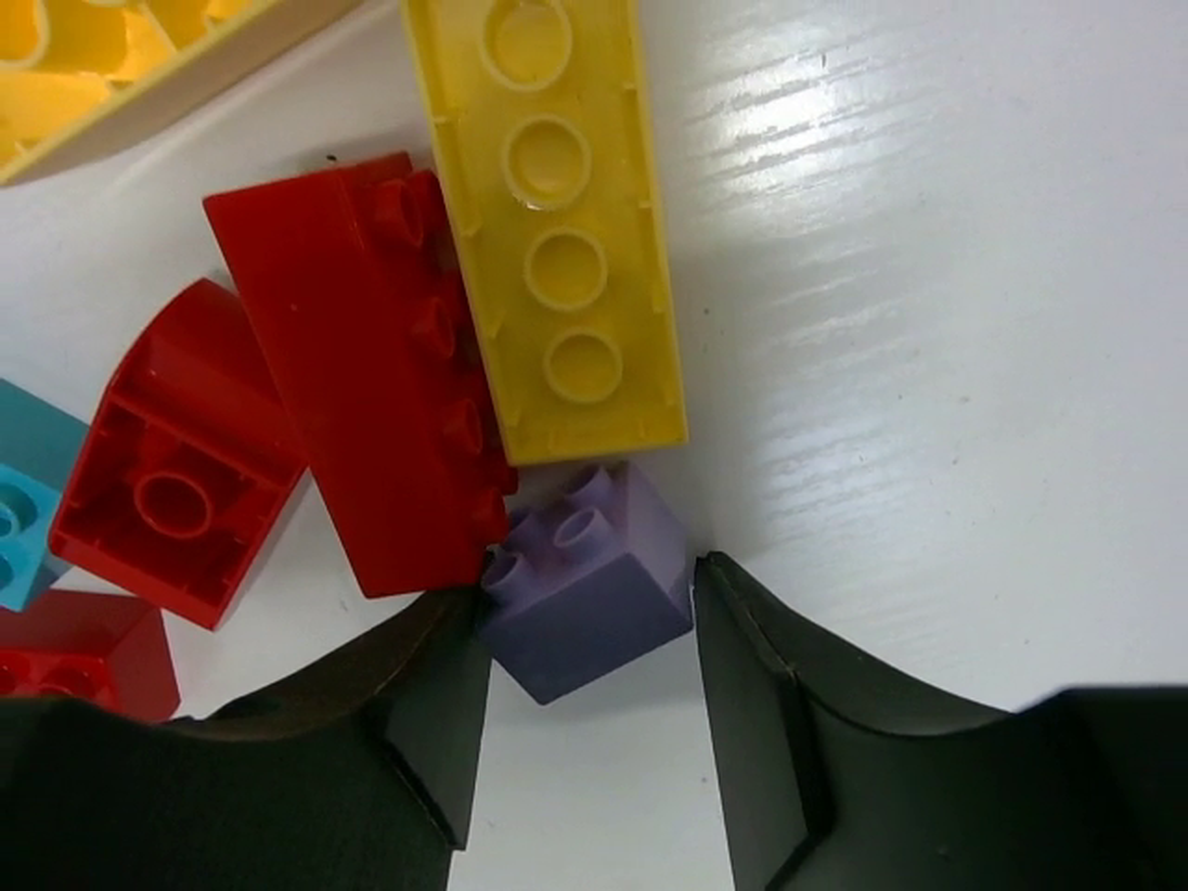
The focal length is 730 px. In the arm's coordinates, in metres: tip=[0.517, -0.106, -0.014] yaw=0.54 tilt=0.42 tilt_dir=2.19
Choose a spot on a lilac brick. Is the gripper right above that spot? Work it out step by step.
Lilac brick: pixel (585, 557)
Going straight down, the gripper lands at: (593, 560)
Error right in the picture ≈ 0.000 m
Error up in the picture ≈ 0.017 m
Picture right, in the arm's axes = (cos(yaw), sin(yaw)) = (cos(0.54), sin(0.54)) = (0.858, 0.514)
Picture up, in the arm's axes = (-sin(yaw), cos(yaw)) = (-0.514, 0.858)
Move = error right × picture right + error up × picture up = 0.000 × (0.858, 0.514) + 0.017 × (-0.514, 0.858) = (-0.009, 0.015) m
New position = tip + move = (0.517, -0.106) + (-0.009, 0.015) = (0.508, -0.091) m
Distance to move = √((-0.009)² + 0.015²) = 0.017 m
Lined up (within 0.02 m)? 0.017 < 0.02, so yes
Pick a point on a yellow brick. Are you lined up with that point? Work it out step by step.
Yellow brick: pixel (548, 223)
Going straight down, the gripper lands at: (593, 560)
Error right in the picture ≈ -0.006 m
Error up in the picture ≈ 0.068 m
Picture right, in the arm's axes = (cos(yaw), sin(yaw)) = (cos(0.54), sin(0.54)) = (0.858, 0.514)
Picture up, in the arm's axes = (-sin(yaw), cos(yaw)) = (-0.514, 0.858)
Move = error right × picture right + error up × picture up = -0.006 × (0.858, 0.514) + 0.068 × (-0.514, 0.858) = (-0.040, 0.055) m
New position = tip + move = (0.517, -0.106) + (-0.040, 0.055) = (0.477, -0.051) m
Distance to move = √((-0.040)² + 0.055²) = 0.068 m
Lined up (within 0.02 m)? 0.068 ≥ 0.02, so no
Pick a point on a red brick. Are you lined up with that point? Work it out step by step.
Red brick: pixel (372, 372)
Going straight down, the gripper lands at: (593, 560)
Error right in the picture ≈ -0.029 m
Error up in the picture ≈ 0.050 m
Picture right, in the arm's axes = (cos(yaw), sin(yaw)) = (cos(0.54), sin(0.54)) = (0.858, 0.514)
Picture up, in the arm's axes = (-sin(yaw), cos(yaw)) = (-0.514, 0.858)
Move = error right × picture right + error up × picture up = -0.029 × (0.858, 0.514) + 0.050 × (-0.514, 0.858) = (-0.051, 0.028) m
New position = tip + move = (0.517, -0.106) + (-0.051, 0.028) = (0.466, -0.078) m
Distance to move = √((-0.051)² + 0.028²) = 0.058 m
Lined up (within 0.02 m)? 0.058 ≥ 0.02, so no
